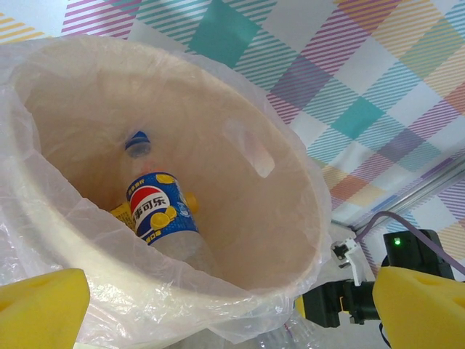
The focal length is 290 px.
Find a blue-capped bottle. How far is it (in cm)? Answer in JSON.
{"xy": [160, 211], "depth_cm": 26.3}
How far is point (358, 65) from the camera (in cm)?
53.1
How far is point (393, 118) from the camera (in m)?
0.639
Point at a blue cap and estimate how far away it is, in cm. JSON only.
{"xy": [139, 137], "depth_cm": 35.7}
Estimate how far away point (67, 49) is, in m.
0.225
